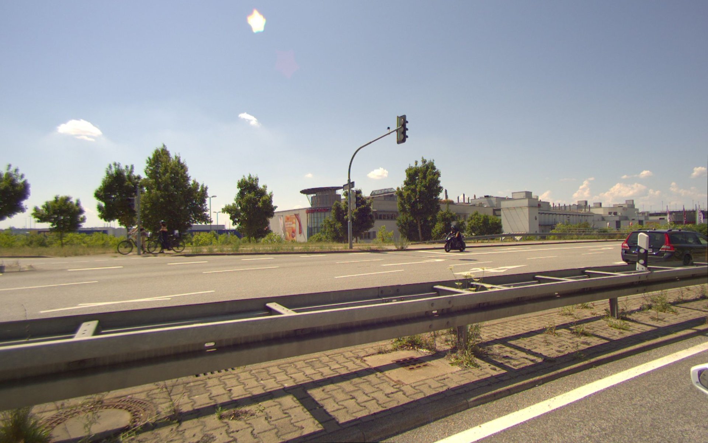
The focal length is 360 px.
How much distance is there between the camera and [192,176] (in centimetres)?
3202

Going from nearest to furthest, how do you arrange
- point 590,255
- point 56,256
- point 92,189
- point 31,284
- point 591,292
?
point 591,292, point 31,284, point 56,256, point 590,255, point 92,189

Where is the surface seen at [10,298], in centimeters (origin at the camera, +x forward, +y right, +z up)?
(686, -653, -134)

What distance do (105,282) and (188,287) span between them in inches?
91.8

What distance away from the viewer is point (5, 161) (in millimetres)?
35063

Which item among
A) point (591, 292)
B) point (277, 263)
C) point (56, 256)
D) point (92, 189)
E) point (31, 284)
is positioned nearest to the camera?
point (591, 292)

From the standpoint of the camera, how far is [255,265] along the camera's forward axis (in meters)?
12.4

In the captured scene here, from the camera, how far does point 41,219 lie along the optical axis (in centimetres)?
4282

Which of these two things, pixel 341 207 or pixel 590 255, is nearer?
pixel 590 255

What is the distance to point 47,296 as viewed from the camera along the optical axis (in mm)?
7035

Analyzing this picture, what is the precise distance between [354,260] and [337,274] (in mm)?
4368

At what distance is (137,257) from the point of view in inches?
585

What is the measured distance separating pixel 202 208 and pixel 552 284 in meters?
31.8

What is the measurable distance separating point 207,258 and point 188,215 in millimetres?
17080

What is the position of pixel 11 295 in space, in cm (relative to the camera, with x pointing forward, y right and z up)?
(719, -683, -135)

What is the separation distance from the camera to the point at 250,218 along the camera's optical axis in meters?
37.9

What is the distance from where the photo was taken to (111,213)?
1418 inches

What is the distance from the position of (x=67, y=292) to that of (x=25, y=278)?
9.79ft

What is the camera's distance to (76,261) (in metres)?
13.1

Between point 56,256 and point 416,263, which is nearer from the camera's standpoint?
point 416,263

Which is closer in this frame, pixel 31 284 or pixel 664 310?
pixel 664 310

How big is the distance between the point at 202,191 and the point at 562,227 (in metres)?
42.7

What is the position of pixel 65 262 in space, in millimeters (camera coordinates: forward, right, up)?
(12992, -10417, -1302)
